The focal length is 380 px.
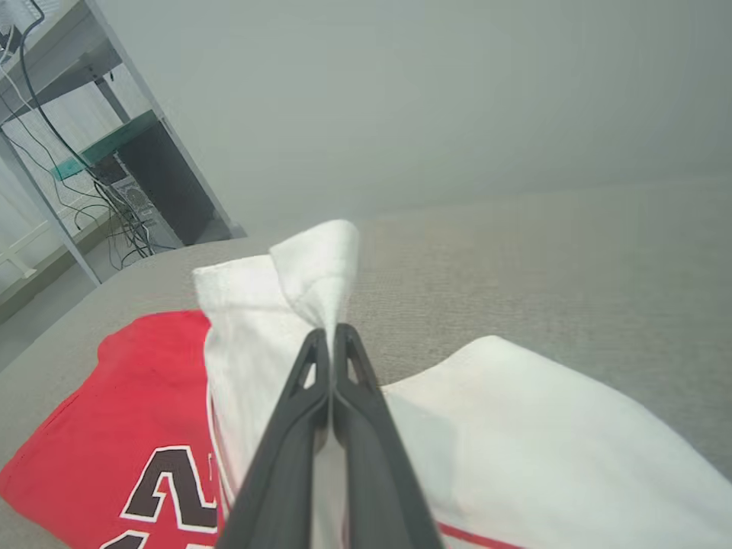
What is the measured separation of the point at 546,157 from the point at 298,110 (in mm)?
409

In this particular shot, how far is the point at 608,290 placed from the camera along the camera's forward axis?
0.22 metres

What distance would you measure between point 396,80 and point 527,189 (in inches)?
10.34

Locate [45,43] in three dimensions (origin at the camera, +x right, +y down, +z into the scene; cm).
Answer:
(-70.4, -51.4, 77.8)

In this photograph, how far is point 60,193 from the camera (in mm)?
2156

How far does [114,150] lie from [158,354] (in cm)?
135.4

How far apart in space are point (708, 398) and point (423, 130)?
1.799ft

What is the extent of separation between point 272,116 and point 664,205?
616 mm

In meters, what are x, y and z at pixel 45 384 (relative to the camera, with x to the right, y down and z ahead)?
(-0.328, 0.112, 0.343)

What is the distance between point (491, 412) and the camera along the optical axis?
0.17 m

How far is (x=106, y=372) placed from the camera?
29.7 cm

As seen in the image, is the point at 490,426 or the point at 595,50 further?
the point at 595,50

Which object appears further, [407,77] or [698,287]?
[407,77]

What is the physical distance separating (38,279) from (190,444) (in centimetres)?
254.2

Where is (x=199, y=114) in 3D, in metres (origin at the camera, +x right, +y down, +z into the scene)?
(-0.337, -0.322, 0.755)

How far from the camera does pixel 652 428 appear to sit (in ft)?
0.51

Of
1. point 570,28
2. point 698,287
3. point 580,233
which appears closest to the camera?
point 698,287

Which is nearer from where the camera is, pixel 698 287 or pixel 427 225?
pixel 698 287

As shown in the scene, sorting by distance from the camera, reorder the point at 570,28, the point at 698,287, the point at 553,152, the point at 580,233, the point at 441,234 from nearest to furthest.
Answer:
the point at 698,287 → the point at 580,233 → the point at 441,234 → the point at 570,28 → the point at 553,152

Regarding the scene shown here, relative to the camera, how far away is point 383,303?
0.27m

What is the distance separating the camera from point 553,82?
533 mm

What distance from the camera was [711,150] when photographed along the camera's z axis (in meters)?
0.52

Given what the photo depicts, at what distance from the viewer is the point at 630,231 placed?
0.26 metres
